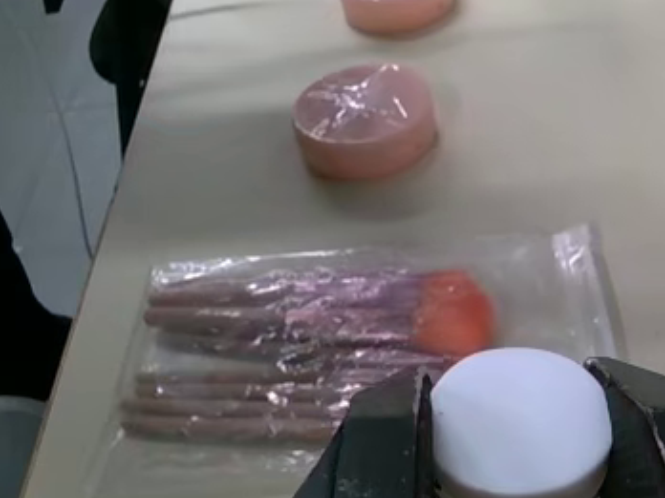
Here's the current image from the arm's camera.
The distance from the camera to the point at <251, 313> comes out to 244 millimeters.
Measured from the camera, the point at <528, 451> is 77 millimeters away.
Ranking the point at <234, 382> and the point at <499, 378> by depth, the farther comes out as the point at <234, 382>.
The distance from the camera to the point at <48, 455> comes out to 227 millimeters.
